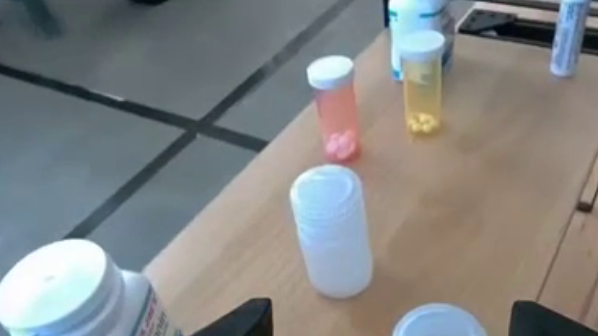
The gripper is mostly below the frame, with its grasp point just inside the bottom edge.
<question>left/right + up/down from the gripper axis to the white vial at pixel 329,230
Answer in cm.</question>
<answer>left 2.1 / down 2.2</answer>
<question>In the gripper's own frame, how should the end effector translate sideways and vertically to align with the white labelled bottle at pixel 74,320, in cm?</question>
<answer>left 10.3 / down 3.0</answer>
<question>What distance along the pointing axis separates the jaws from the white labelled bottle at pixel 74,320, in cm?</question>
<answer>5.6</answer>
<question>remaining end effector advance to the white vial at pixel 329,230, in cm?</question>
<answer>12.2</answer>
